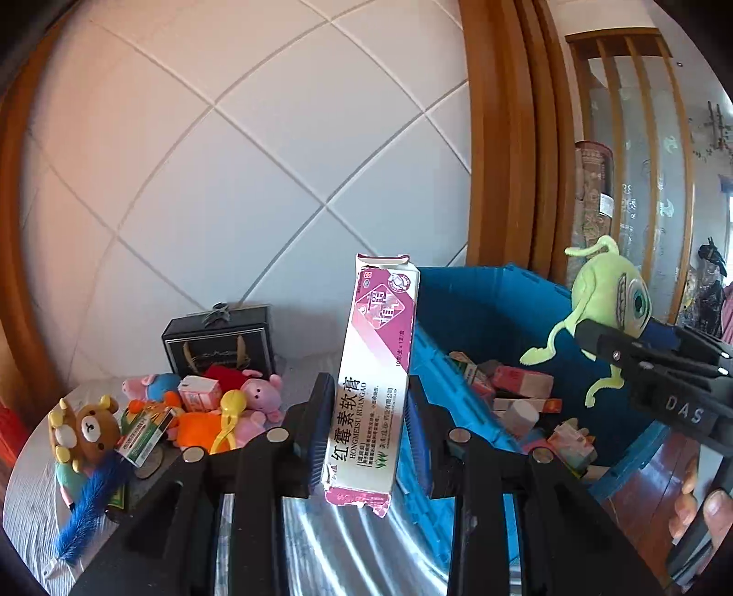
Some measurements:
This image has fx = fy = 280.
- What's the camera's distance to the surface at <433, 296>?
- about 0.644 m
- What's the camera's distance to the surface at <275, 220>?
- about 0.658 m
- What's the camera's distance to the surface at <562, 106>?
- about 0.623 m
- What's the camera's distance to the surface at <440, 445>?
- about 0.073 m
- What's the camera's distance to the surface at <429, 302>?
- about 0.646 m
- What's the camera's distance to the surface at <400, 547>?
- about 0.298 m
